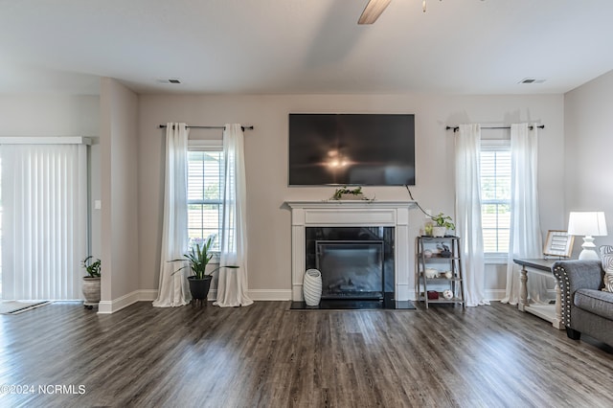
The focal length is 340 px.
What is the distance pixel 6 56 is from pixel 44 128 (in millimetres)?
1504

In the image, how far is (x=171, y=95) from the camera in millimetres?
4840

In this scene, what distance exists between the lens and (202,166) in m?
4.84

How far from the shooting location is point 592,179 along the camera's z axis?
14.1ft

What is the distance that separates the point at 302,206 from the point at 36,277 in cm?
384

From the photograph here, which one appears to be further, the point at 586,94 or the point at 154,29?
the point at 586,94

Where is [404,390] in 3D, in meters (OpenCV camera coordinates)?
(0.68, 1.28, 2.35)

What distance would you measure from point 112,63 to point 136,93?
1.02 metres

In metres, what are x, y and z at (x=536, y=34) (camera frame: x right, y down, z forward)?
(2.12, -1.56, 3.14)

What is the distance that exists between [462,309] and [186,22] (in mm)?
4417

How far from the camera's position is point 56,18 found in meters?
2.86

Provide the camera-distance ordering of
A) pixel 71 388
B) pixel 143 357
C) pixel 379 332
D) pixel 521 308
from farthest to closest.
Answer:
pixel 521 308 > pixel 379 332 > pixel 143 357 > pixel 71 388

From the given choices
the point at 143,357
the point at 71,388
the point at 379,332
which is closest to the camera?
the point at 71,388

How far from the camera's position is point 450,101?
15.9 ft

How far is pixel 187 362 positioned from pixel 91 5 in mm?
2943

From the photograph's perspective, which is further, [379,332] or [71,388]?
[379,332]

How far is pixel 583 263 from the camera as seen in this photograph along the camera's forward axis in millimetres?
3391

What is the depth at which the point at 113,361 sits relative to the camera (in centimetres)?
283

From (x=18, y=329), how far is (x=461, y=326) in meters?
4.73

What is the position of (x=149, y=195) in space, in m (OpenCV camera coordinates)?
(-2.23, -0.12, 4.86)

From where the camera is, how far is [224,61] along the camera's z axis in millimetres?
3732

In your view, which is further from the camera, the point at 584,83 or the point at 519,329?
the point at 584,83

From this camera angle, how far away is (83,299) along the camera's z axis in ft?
15.6
